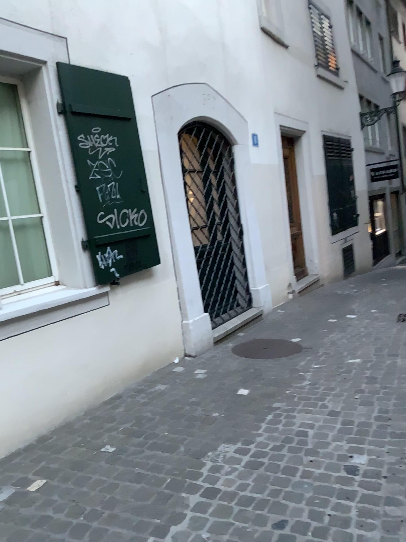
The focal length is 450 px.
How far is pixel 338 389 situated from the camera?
331cm

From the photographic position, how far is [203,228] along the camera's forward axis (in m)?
4.90

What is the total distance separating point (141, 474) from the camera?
2.44m

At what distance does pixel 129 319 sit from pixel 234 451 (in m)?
1.66

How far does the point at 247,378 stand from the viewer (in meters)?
3.76

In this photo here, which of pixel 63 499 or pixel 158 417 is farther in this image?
pixel 158 417

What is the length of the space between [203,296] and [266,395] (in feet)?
5.49

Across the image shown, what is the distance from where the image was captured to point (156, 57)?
14.2 ft

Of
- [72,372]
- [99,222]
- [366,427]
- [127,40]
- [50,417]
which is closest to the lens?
[366,427]

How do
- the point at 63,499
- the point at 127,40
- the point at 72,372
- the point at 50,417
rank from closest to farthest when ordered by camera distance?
the point at 63,499
the point at 50,417
the point at 72,372
the point at 127,40

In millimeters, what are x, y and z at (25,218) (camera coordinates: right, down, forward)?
(-1335, -355, 3406)

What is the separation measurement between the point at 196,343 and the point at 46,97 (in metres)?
2.66

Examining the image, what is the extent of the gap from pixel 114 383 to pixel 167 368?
64 centimetres

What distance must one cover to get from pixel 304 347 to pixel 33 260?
2673 millimetres

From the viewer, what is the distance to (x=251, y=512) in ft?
6.66

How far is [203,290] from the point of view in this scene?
190 inches

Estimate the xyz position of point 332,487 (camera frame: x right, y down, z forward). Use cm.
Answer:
(62, 105, 214)

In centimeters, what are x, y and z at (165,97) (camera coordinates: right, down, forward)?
(-36, -165, 443)

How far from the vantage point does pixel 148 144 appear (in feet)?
13.7

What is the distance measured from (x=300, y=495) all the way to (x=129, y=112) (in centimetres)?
317

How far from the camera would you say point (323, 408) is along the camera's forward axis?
301cm

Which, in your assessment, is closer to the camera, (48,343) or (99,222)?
(48,343)

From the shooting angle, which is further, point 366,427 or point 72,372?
point 72,372
